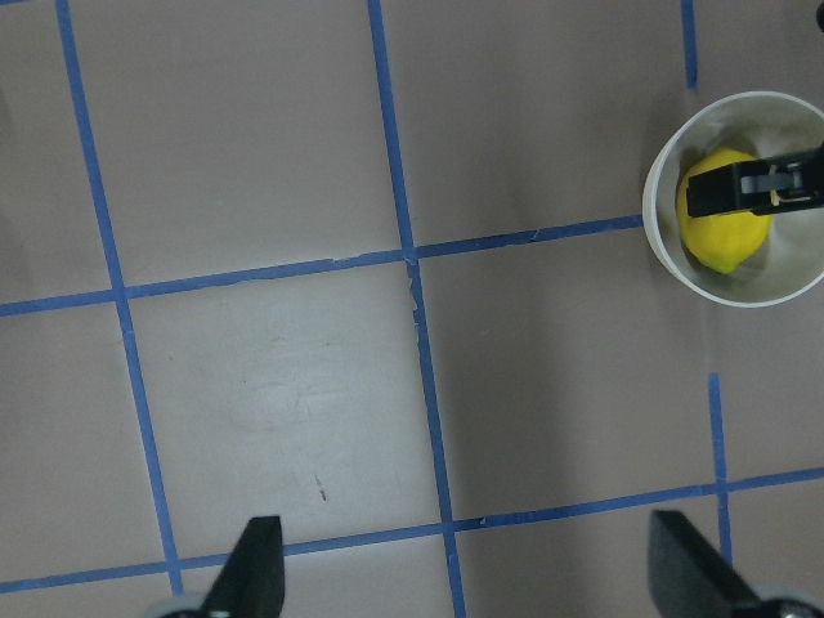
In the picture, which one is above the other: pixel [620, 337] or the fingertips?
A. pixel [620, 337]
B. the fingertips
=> A
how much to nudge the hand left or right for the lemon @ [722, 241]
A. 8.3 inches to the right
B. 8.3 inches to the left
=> A
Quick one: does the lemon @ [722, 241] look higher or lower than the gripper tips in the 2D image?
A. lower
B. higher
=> B
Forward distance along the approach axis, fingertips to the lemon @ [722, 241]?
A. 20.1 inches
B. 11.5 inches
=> B
